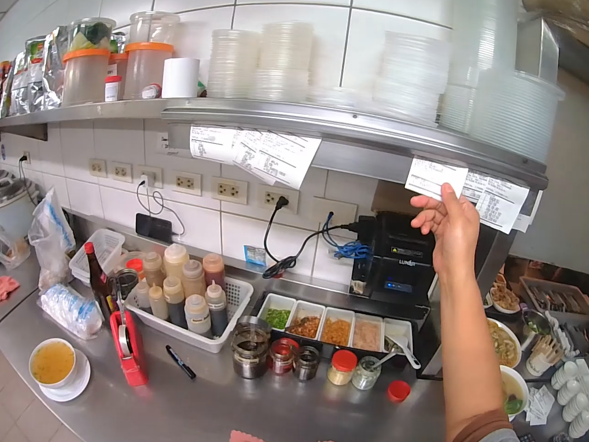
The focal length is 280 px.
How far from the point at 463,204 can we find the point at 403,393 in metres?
0.594

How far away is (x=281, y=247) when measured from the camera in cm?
82.7

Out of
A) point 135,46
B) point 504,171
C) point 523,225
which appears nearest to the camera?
point 504,171

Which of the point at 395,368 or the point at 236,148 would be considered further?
the point at 395,368

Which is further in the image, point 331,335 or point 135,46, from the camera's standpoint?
point 331,335

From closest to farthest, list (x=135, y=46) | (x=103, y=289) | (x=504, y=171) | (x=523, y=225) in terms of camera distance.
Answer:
(x=504, y=171) → (x=523, y=225) → (x=135, y=46) → (x=103, y=289)

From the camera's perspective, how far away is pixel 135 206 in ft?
3.023

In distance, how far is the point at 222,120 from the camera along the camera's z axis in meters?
0.397

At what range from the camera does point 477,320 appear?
278 mm

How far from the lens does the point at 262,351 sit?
65.0 cm

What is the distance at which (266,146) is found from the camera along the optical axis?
0.395 metres

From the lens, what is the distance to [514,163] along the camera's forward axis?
306 millimetres

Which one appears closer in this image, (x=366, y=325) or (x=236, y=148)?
(x=236, y=148)

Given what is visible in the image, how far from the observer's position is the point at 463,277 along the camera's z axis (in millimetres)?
293

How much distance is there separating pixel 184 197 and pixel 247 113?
54.4 cm

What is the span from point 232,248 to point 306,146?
0.575 meters

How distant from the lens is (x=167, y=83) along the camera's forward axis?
417 mm

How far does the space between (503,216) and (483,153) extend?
0.106 m

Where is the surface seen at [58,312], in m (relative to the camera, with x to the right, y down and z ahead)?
(-0.758, 0.288, 0.634)

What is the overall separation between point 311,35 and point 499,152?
454 millimetres

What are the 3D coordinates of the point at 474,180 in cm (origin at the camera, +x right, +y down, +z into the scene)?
(25.2, -5.7, 33.8)

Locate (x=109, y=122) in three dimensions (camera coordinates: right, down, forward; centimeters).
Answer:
(-67.1, -35.3, 81.6)

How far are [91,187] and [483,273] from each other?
1374 millimetres
